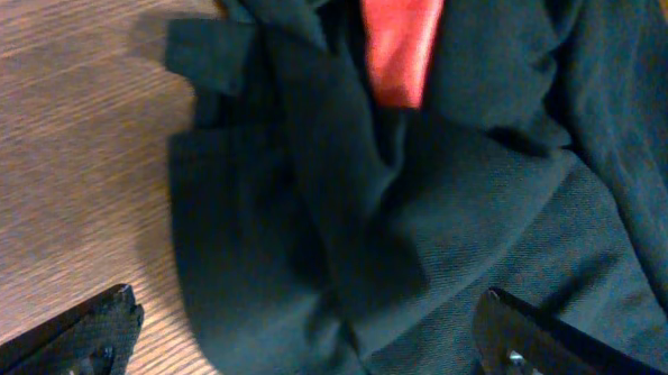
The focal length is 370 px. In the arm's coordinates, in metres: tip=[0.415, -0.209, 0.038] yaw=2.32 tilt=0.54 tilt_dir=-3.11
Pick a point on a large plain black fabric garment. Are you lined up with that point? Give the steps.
Large plain black fabric garment: pixel (362, 211)
Spot straight below the gripper: (279, 279)
Error right in the picture ≈ 0.020 m
Error up in the picture ≈ 0.023 m
Picture right, in the arm's axes = (cos(yaw), sin(yaw)) = (cos(2.32), sin(2.32)) = (-0.681, 0.732)
Picture up, in the arm's axes = (-sin(yaw), cos(yaw)) = (-0.732, -0.681)
Move = error right · picture right + error up · picture up = 0.020 · (-0.681, 0.732) + 0.023 · (-0.732, -0.681) = (-0.030, -0.001) m
Goal = tip + move = (0.415, -0.209) + (-0.030, -0.001) = (0.385, -0.210) m
Length of the move = √((-0.030)² + (-0.001)²) = 0.030 m
Lined up (within 0.02 m)? 0.030 ≥ 0.02, so no
